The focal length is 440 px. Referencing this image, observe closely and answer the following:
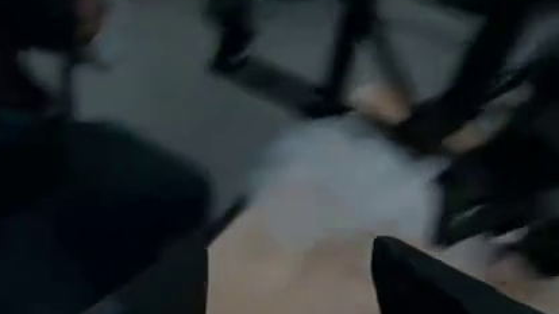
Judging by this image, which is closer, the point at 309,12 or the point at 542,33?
the point at 542,33

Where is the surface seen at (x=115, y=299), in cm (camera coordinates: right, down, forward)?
(-2.6, 2.3, 6.7)

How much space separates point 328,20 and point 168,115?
4.084ft

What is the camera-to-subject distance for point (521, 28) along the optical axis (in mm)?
916

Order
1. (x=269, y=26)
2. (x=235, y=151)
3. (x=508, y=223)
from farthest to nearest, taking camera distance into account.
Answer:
(x=269, y=26), (x=235, y=151), (x=508, y=223)

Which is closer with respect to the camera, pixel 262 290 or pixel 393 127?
pixel 262 290

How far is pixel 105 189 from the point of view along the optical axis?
68.3cm

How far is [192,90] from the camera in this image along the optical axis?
213.3cm

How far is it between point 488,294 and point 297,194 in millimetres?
648

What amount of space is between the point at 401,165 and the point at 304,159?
0.579 ft

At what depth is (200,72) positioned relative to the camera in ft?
7.377

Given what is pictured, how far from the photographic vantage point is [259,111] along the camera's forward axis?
2061 mm

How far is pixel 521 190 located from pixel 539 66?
11.6 centimetres

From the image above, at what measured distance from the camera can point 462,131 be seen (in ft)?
2.860

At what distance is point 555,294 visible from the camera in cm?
64.3

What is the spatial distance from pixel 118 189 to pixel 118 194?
0.011 m

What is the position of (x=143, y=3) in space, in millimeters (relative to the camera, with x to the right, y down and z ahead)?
(-854, -962, 2736)

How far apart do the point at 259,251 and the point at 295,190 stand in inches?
5.43

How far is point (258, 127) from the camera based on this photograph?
197.7 cm

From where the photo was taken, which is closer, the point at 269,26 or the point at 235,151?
the point at 235,151

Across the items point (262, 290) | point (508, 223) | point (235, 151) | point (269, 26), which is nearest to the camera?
point (508, 223)

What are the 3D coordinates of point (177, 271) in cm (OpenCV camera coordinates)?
(-1.9, 2.2, 8.0)

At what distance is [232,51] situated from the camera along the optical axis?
932mm
